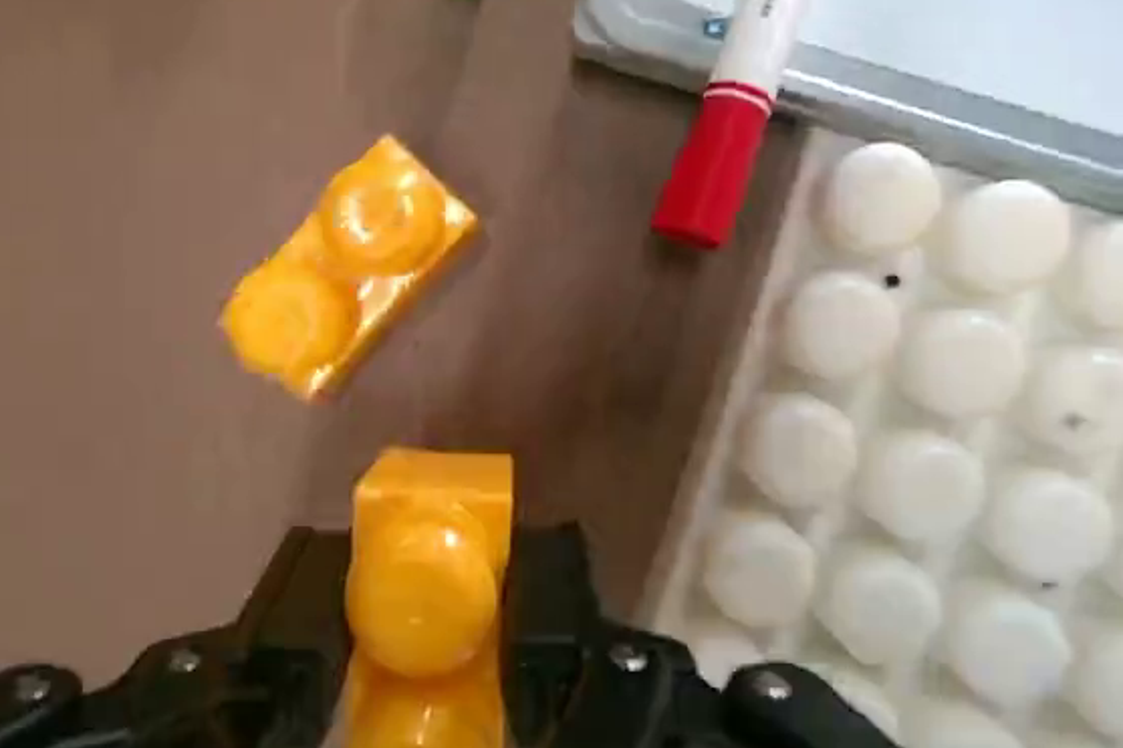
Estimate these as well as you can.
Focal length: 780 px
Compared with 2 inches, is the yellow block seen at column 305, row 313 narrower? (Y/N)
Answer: Y
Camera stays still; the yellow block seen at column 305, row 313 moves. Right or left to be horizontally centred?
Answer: right
